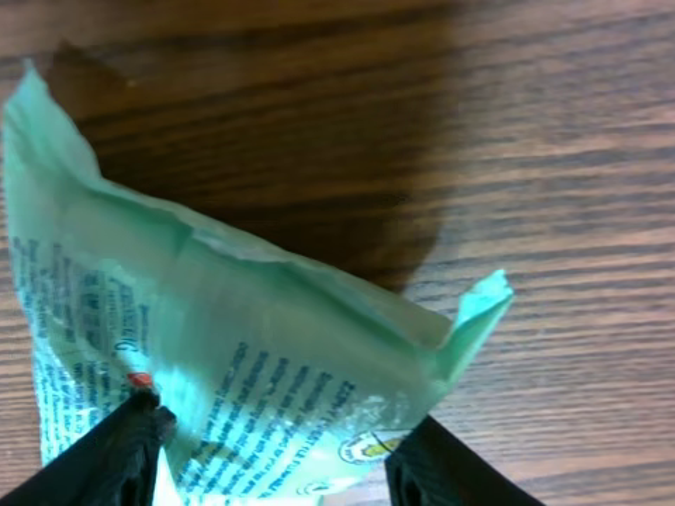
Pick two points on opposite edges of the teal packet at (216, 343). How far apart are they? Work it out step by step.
True size ≈ 7.5 cm
Edge pixels: (10, 253), (412, 428)
Size in the image = √((412 - 10)² + (428 - 253)²) = 438 px
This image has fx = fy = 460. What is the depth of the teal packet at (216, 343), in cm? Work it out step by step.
Distance = focal length · true size / size in the image = 460 · 7.5 / 438 = 7.9 cm
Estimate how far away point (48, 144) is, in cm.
7.4
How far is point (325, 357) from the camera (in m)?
0.072
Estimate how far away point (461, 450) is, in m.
0.068
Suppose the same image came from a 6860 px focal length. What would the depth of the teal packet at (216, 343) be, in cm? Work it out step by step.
Distance = focal length · true size / size in the image = 6860 · 7.5 / 438 = 117.5 cm
